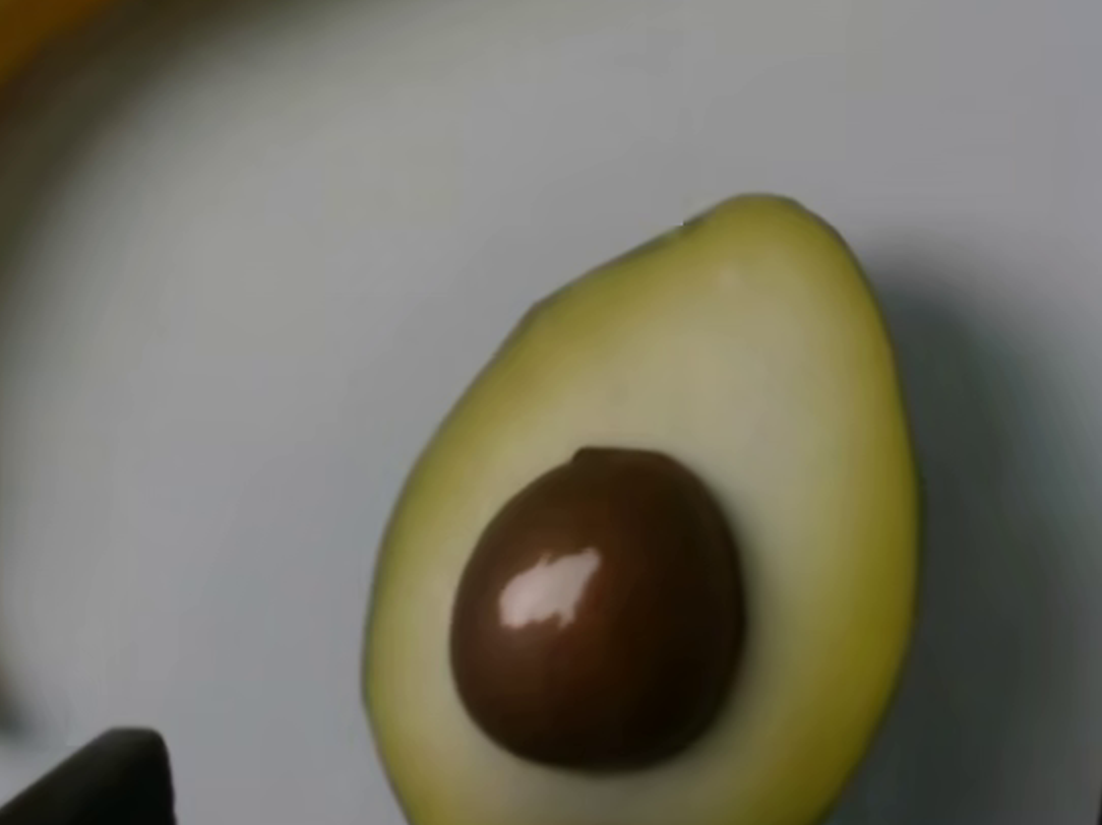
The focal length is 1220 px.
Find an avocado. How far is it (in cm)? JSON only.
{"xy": [645, 578], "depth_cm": 13.1}
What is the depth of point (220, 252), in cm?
18.7
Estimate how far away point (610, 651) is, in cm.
13.0
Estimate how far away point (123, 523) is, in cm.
19.9
